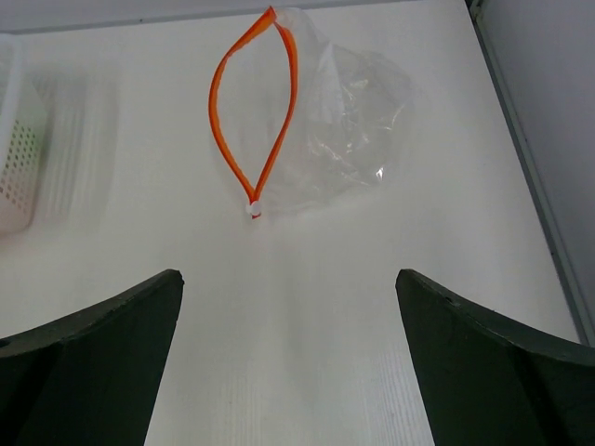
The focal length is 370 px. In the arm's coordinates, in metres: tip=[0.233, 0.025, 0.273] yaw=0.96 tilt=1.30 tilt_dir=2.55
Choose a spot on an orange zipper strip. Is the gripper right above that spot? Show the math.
Orange zipper strip: at (221, 144)
Going straight down, the gripper lands at: (305, 346)
Gap right in the image ≈ -0.109 m
Gap up in the image ≈ 0.252 m
Image right, in the arm's axes = (cos(yaw), sin(yaw)) = (cos(0.96), sin(0.96)) = (0.574, 0.819)
Image up, in the arm's axes = (-sin(yaw), cos(yaw)) = (-0.819, 0.574)
Move = gap right · image right + gap up · image up = -0.109 · (0.574, 0.819) + 0.252 · (-0.819, 0.574) = (-0.269, 0.055) m
New position = tip + move = (0.233, 0.025) + (-0.269, 0.055) = (-0.036, 0.080) m
Length of the move = √((-0.269)² + 0.055²) = 0.275 m
Lined up (within 0.02 m)? 0.275 ≥ 0.02, so no
